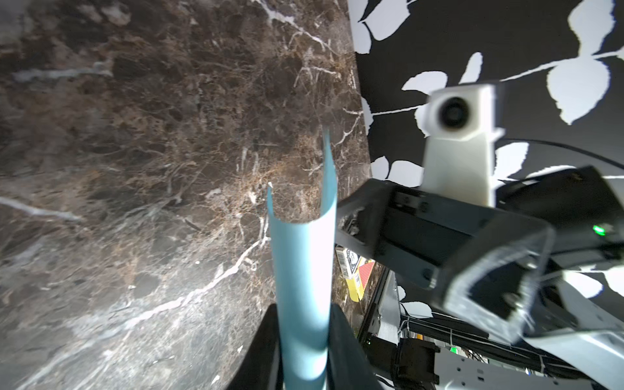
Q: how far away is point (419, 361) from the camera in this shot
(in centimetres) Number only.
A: 38.7
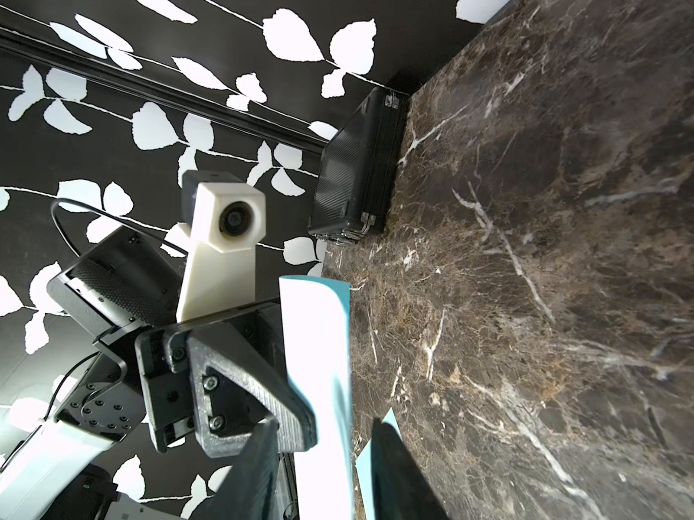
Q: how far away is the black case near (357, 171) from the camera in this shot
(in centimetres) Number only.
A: 45.4
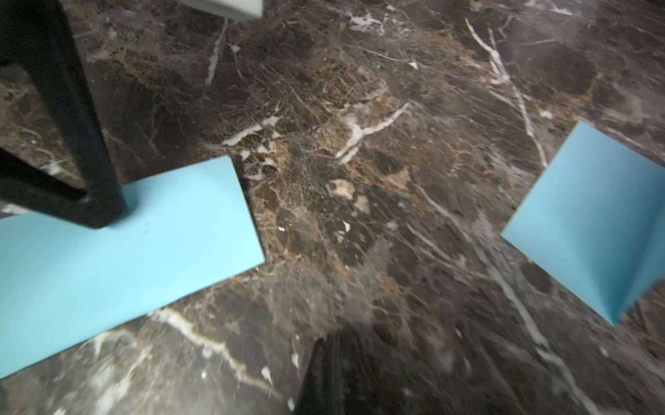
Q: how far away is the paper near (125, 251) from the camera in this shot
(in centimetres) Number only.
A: 11.7
